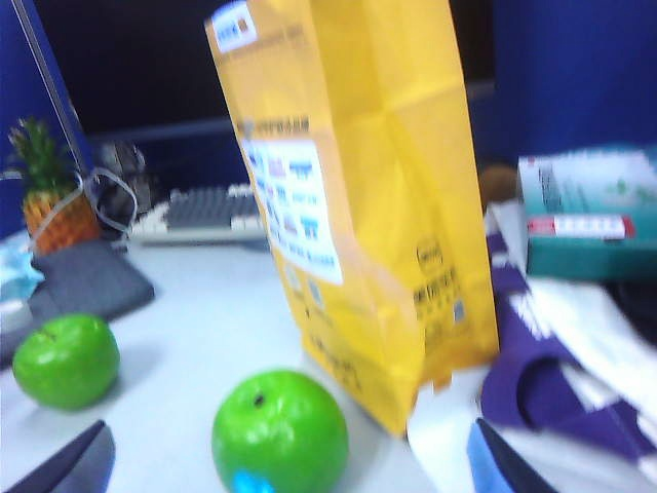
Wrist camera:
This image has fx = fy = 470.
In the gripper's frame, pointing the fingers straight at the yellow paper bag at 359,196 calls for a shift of 1.9 centimetres to the right and 2.9 centimetres down.
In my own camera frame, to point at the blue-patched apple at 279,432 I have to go down.
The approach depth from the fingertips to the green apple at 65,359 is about 21.0 centimetres.
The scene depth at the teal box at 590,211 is 36.0 centimetres.
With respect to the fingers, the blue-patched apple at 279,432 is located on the left.
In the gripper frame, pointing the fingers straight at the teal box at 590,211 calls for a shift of 20.0 centimetres to the right and 8.4 centimetres down.
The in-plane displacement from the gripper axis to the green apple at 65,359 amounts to 21.4 centimetres to the left and 19.7 centimetres down.
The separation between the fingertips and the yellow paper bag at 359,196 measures 17.4 centimetres.
